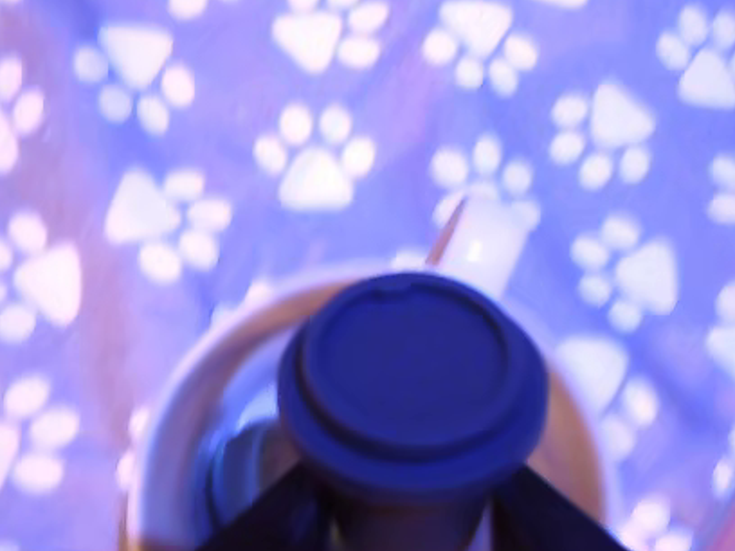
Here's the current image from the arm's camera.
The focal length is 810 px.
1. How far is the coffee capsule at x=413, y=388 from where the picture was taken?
0.098 m.
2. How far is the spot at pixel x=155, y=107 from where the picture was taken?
0.226 m.
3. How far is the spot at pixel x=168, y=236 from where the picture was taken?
0.214 m.
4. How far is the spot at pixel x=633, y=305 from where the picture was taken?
0.229 m.
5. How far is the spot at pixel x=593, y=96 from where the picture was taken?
0.242 m.
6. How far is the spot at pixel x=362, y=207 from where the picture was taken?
0.227 m.
